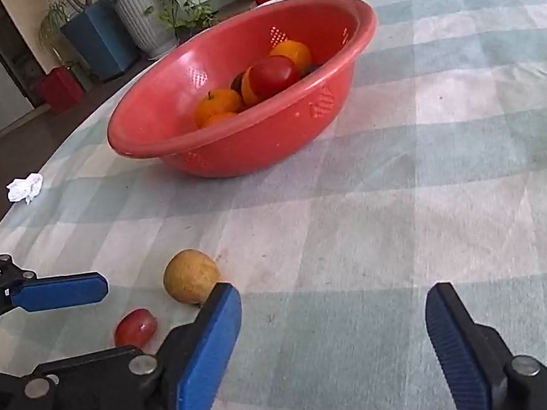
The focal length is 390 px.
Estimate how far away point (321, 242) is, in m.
0.179
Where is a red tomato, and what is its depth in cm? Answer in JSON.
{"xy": [271, 76], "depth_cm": 22.0}
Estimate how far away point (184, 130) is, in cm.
27.1
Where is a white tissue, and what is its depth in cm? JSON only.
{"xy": [25, 187], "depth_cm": 32.8}
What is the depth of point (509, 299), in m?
0.131
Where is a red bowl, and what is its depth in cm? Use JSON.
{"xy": [151, 122], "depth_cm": 25.2}
